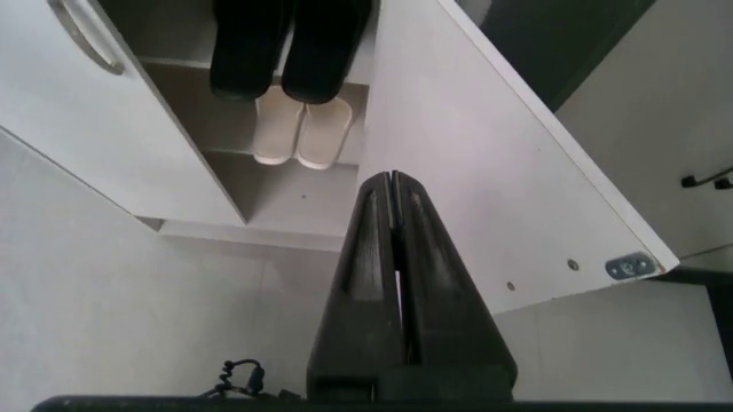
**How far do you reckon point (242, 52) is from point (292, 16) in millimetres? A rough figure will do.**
86

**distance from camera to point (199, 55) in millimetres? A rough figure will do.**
473

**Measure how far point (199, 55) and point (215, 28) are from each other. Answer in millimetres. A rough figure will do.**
48

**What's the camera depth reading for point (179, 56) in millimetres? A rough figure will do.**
472

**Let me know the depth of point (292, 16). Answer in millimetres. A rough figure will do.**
494

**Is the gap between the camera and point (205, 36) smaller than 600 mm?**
yes

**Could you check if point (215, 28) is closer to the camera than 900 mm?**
yes

